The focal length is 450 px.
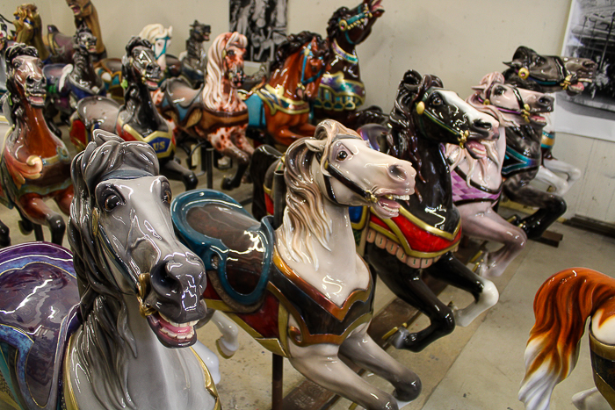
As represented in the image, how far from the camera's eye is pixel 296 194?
1497 mm

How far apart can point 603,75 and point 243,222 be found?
392 cm

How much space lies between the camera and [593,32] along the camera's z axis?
3.93 metres

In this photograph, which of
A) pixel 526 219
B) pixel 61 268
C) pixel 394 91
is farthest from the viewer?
pixel 394 91

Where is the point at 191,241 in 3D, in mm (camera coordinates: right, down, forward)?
(-421, 134, 1628)

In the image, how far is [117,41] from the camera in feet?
25.6

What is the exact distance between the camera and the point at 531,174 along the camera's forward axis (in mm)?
3148

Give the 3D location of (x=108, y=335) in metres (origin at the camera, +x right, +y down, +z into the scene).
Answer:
(-0.39, 0.26, 0.88)

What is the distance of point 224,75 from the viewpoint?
145 inches

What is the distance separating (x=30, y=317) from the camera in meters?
1.08

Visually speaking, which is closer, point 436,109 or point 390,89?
point 436,109

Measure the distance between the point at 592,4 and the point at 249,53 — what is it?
3949mm

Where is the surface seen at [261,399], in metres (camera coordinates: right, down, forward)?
(-0.22, 0.92, 2.11)

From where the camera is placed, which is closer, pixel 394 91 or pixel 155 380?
pixel 155 380

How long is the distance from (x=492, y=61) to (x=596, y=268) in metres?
2.18

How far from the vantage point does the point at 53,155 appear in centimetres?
248

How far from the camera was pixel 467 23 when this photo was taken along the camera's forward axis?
4.48 meters

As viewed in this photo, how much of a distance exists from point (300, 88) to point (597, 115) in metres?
2.76

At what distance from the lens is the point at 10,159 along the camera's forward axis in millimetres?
2396

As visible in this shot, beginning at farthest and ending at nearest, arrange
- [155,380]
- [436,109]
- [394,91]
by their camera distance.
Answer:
[394,91] > [436,109] > [155,380]

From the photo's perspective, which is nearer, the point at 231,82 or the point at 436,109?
the point at 436,109

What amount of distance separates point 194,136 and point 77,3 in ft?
12.8

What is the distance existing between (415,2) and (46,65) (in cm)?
462
